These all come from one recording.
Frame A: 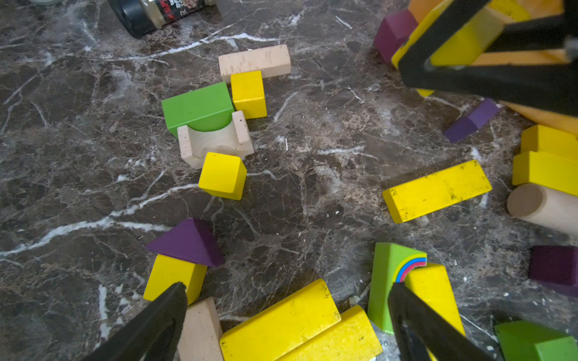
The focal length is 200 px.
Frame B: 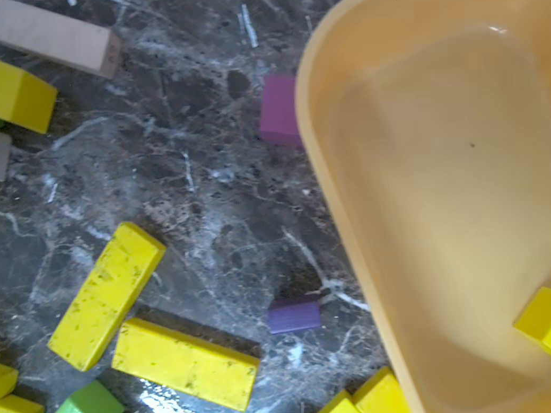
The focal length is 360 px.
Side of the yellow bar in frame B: left.
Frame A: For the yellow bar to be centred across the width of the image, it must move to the left.
